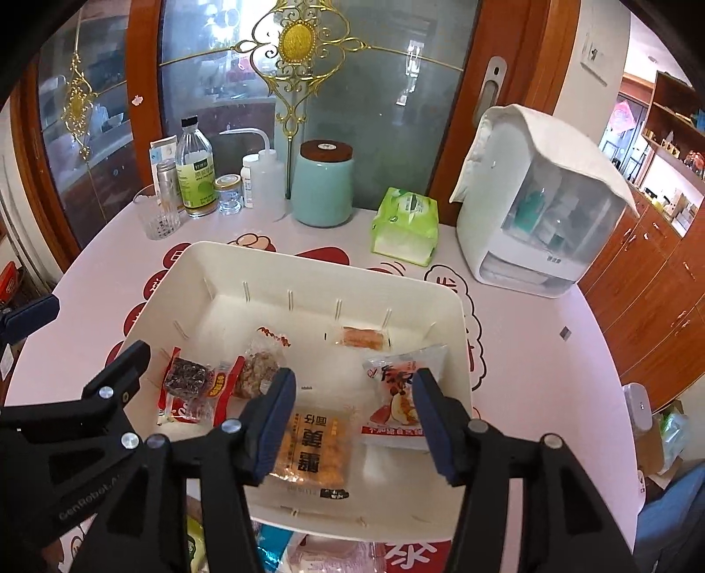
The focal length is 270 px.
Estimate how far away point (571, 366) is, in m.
0.34
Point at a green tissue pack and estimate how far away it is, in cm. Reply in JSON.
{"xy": [407, 225], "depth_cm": 39.0}
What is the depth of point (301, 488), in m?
0.18
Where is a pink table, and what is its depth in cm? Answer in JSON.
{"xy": [528, 352], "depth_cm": 34.8}
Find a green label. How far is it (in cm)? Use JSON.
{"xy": [193, 169], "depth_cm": 36.9}
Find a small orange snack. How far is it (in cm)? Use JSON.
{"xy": [363, 337], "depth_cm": 31.5}
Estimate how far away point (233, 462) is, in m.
0.06
